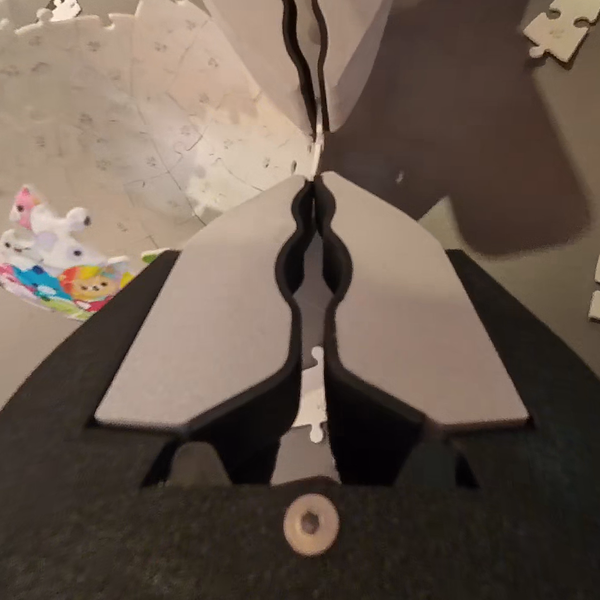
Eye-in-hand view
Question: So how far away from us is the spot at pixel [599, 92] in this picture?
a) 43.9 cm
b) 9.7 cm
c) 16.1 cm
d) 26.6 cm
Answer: c)

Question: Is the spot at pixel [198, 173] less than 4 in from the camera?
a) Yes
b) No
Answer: b)

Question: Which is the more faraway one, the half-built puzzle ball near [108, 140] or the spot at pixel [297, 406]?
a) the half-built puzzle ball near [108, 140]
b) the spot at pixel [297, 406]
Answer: a)

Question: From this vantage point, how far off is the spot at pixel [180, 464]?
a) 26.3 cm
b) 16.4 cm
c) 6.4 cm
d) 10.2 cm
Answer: c)

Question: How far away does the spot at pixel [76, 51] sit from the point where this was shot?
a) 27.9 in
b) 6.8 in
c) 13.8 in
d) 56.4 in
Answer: b)

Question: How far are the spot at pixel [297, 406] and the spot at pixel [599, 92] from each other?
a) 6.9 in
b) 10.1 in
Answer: a)

